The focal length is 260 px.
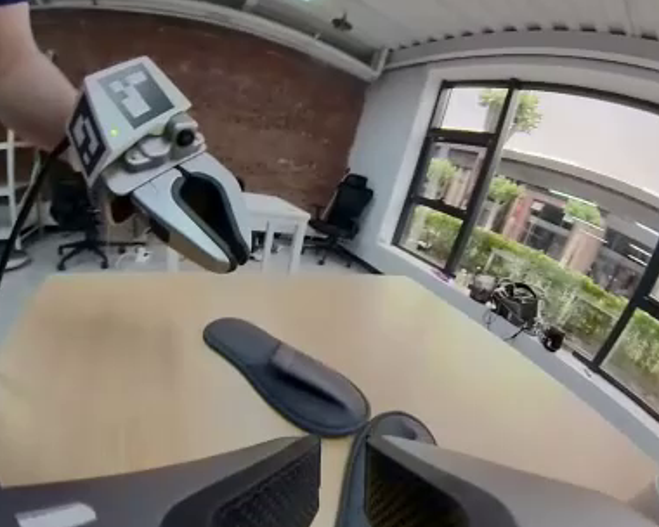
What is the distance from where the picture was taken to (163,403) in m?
0.235

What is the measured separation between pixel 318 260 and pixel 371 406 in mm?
2898

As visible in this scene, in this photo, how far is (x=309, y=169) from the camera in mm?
3569

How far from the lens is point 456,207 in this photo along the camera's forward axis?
8.541 ft

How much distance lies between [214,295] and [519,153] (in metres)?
2.760

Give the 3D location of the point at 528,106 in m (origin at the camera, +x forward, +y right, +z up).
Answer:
(1.928, 1.807, 1.555)

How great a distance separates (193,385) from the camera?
0.270 m

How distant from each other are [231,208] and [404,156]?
10.156 feet

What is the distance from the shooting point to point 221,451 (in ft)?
0.664

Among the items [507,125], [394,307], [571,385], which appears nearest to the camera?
[394,307]

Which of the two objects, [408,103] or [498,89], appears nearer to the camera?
[498,89]

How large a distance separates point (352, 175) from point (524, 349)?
2.695 metres

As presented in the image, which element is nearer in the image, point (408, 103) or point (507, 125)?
point (507, 125)

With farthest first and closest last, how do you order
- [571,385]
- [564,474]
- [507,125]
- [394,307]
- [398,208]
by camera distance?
1. [398,208]
2. [507,125]
3. [571,385]
4. [394,307]
5. [564,474]

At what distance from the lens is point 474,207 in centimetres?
235.2

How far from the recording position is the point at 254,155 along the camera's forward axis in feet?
10.315

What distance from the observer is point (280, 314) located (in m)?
0.472

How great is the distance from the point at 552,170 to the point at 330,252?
2703 millimetres

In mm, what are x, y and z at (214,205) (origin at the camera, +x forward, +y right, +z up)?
(226, -103, 54)

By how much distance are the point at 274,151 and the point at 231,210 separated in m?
3.387

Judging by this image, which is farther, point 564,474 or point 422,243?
point 422,243

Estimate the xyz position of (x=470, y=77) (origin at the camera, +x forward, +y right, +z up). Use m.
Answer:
(2.317, 1.446, 2.049)

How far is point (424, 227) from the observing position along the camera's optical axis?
9.787 ft
